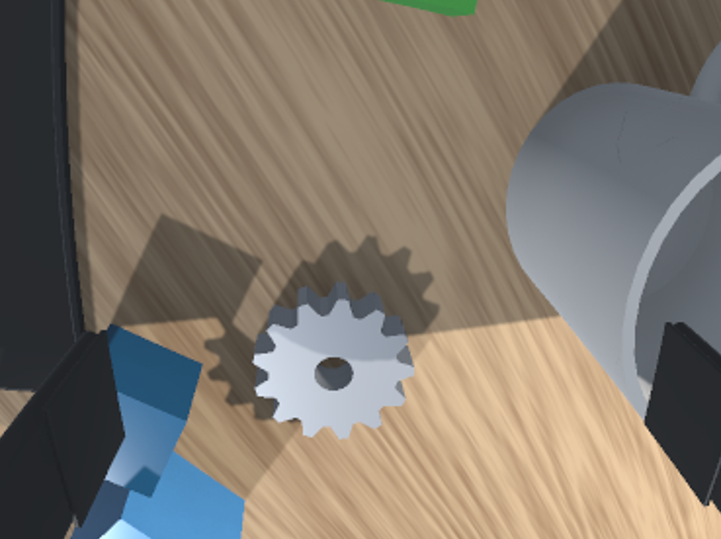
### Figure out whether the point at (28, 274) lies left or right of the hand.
Left

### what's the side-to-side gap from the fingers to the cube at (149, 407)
Left: 6 cm

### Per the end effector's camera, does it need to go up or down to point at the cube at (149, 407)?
Down

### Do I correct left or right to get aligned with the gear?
Left

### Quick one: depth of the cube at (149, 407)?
About 18 cm

